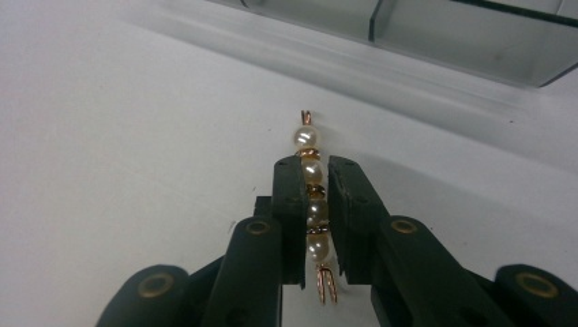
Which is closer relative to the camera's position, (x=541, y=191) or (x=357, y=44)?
(x=541, y=191)

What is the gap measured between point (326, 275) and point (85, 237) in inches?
4.90

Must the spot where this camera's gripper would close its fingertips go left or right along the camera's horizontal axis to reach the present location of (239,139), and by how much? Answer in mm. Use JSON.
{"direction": "left", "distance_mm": 31}

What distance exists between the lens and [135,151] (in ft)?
0.484

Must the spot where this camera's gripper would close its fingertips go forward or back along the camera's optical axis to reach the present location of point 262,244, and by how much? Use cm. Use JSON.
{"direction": "back", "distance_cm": 4.7}

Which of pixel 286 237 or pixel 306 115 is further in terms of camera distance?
pixel 306 115

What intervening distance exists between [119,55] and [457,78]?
16.6 centimetres

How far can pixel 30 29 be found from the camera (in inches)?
7.04

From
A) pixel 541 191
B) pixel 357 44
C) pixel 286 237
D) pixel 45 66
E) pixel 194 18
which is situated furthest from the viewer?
pixel 45 66

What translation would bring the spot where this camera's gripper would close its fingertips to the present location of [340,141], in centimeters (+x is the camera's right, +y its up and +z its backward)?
(1.3, 1.6, -1.2)

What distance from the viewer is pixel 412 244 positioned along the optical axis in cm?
6.4

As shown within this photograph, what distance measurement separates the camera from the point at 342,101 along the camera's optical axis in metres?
0.126

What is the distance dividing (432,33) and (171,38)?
124 mm

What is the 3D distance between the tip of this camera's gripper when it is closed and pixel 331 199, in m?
0.021

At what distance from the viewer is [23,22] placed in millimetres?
181

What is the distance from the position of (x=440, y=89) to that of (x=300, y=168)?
6.8cm

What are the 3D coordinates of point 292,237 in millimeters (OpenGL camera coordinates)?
(1, -19, -76)

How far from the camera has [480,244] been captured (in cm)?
10.7

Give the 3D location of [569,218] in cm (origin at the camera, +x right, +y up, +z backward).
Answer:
(9.7, -1.9, -10.2)

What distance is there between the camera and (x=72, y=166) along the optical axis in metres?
0.156

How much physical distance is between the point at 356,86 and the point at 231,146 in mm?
61

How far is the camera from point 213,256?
0.130 meters

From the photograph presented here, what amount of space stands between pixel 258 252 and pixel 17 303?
16.8 cm

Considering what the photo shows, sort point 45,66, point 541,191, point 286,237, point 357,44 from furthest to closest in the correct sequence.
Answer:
point 45,66 > point 357,44 > point 541,191 > point 286,237

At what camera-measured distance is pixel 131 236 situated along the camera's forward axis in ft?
0.463

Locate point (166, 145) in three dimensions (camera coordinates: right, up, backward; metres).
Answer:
(-0.059, 0.009, -0.144)

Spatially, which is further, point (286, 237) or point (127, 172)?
point (127, 172)
